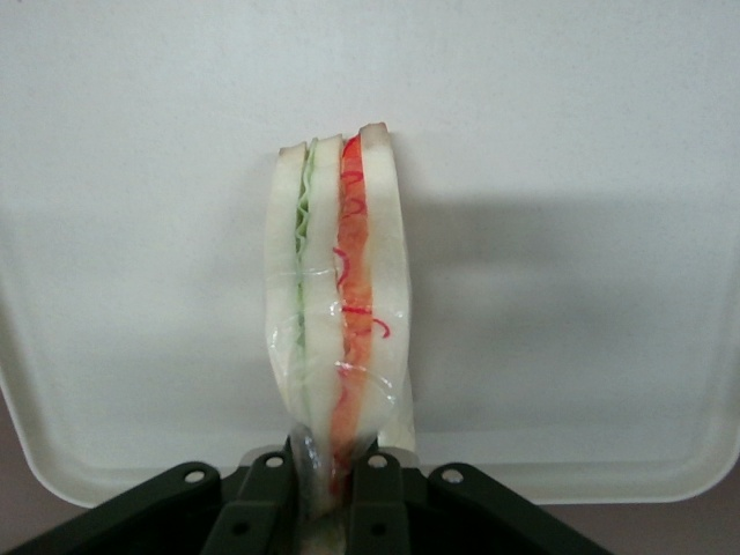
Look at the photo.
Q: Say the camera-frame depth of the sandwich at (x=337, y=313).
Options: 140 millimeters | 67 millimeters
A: 140 millimeters
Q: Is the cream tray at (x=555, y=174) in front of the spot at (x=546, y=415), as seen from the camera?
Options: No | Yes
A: Yes
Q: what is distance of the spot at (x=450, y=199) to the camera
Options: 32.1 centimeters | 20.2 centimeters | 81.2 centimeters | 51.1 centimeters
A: 20.2 centimeters
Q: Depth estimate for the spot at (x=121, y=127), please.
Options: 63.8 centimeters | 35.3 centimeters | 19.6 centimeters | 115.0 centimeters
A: 19.6 centimeters
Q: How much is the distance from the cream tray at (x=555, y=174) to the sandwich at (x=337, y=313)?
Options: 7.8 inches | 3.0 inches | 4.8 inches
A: 4.8 inches
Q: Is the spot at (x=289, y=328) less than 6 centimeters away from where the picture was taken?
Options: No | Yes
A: No
